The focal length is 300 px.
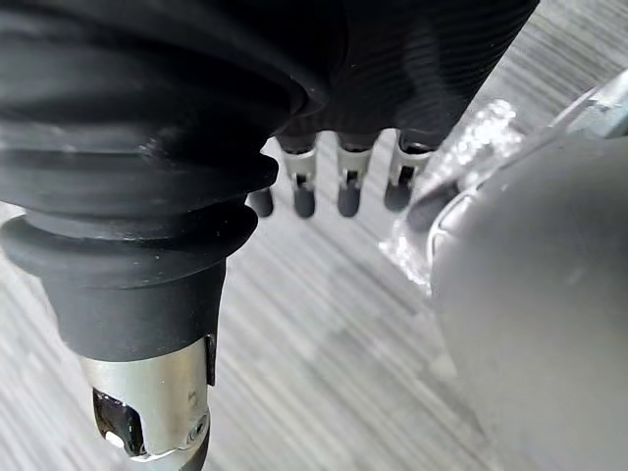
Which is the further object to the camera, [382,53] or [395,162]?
[395,162]

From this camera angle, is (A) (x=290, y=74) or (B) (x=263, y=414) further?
(B) (x=263, y=414)

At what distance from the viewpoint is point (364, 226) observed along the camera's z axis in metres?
0.552

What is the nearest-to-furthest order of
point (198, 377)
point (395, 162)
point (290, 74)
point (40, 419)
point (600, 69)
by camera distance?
point (290, 74), point (198, 377), point (395, 162), point (600, 69), point (40, 419)

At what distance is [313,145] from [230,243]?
8.0cm

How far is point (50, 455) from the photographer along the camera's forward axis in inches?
42.20

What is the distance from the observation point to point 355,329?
592 mm

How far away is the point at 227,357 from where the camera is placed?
705mm

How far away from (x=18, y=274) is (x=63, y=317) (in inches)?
47.79

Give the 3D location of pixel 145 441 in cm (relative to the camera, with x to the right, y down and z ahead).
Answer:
(-3.8, 4.6, 7.1)

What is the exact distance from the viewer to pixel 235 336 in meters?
0.687

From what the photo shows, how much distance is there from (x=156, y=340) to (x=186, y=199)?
34 millimetres

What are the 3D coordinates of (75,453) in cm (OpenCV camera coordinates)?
(-79.5, 71.2, 100.3)

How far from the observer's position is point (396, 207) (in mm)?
157

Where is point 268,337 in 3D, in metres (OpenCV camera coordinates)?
(-0.083, 0.200, 0.659)

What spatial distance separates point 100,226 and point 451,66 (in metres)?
0.079

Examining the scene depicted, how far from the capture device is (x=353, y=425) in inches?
24.77

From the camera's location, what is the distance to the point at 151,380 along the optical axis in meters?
0.067

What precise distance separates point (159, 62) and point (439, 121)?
79mm

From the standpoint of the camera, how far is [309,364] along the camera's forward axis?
2.093ft

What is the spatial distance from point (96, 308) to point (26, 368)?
138.5cm

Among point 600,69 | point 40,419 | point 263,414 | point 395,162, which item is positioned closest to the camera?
point 395,162

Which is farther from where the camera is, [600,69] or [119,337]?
[600,69]
